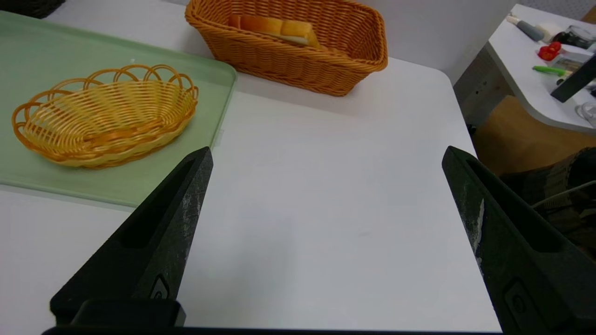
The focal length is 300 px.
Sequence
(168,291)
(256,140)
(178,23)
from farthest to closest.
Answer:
(178,23) > (256,140) > (168,291)

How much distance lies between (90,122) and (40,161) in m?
0.065

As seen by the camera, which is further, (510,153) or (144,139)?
(510,153)

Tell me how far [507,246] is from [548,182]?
1.443 meters

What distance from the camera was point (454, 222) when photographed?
0.399 m

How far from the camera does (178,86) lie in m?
0.382

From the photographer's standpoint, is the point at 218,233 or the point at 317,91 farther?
the point at 317,91

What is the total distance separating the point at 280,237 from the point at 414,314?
0.164 m

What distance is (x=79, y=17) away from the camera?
48.7 cm

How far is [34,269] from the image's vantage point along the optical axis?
0.883 ft

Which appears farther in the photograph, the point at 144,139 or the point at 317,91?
the point at 317,91

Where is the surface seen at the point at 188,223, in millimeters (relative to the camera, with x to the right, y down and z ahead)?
(-35, 17, 93)

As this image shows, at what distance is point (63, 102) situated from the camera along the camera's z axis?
0.330 metres

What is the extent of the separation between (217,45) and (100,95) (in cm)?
17.0

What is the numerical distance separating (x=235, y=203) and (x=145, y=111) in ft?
0.548

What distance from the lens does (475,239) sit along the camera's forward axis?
0.310 ft

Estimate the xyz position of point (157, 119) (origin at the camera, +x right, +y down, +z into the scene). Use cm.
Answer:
(-17.9, -6.2, 37.5)

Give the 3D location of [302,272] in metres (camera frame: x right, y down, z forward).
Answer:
(0.002, 0.109, 0.318)

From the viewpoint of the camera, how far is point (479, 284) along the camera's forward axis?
35.3 centimetres

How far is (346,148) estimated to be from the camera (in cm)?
43.9

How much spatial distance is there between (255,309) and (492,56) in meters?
0.817

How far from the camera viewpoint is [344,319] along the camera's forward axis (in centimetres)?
29.9

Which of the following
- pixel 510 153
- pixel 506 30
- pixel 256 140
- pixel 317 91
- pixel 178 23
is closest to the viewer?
pixel 256 140
